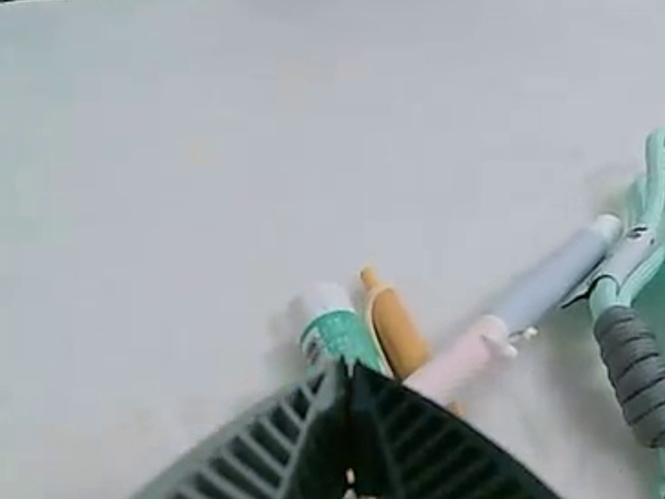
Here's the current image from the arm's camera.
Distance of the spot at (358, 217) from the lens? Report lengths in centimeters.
30.1 cm

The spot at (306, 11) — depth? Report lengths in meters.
0.415 m

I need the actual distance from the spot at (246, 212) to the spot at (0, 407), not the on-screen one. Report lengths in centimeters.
10.4 cm

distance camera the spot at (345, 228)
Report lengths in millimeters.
297 mm

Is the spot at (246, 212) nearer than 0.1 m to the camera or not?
No

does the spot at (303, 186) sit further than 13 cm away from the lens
Yes

